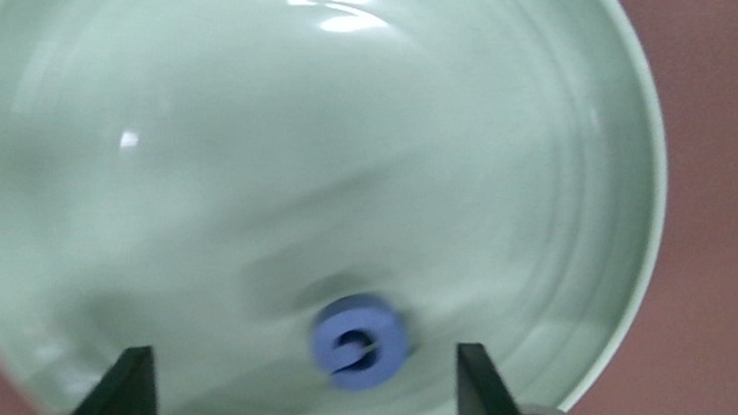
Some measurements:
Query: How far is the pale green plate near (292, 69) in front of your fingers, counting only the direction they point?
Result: Approx. 0.6 centimetres.
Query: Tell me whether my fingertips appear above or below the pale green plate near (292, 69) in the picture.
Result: Below.
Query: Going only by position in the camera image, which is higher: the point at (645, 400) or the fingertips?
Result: The fingertips.
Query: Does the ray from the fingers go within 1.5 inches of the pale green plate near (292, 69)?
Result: No.
